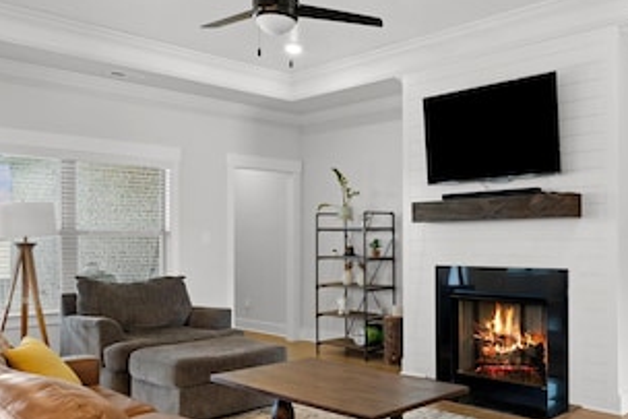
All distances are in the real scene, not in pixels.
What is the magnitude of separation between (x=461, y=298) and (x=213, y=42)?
9.87ft

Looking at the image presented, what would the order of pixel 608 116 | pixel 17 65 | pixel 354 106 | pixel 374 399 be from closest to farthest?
1. pixel 374 399
2. pixel 608 116
3. pixel 17 65
4. pixel 354 106

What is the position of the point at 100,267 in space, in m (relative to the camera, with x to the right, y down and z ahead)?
(-1.94, 0.56, 6.57)

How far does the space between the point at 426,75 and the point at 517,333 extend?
2299mm

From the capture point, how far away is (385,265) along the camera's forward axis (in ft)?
22.7

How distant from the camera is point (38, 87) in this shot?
618 cm

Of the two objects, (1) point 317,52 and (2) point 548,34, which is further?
(1) point 317,52

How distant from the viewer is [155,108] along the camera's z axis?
6818mm

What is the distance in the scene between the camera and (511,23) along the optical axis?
186 inches

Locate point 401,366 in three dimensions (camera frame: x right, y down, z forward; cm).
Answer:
(82, 145, 582)

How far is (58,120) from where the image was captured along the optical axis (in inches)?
247

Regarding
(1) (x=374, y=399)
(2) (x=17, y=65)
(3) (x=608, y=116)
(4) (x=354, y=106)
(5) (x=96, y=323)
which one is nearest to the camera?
(1) (x=374, y=399)

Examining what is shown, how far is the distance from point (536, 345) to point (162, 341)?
2.79 meters

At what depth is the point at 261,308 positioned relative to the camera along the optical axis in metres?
8.59

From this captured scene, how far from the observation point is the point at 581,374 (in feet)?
14.1

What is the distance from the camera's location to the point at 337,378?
3607 mm

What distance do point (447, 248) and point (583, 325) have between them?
134 cm

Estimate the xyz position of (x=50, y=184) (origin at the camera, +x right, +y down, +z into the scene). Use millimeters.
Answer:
(-2248, -198, 6301)

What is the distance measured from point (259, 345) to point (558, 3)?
128 inches

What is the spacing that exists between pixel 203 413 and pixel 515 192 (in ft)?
8.84

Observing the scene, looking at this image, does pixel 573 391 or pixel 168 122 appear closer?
pixel 573 391

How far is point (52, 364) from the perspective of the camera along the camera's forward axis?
3.20 metres

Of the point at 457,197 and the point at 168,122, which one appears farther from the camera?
the point at 168,122
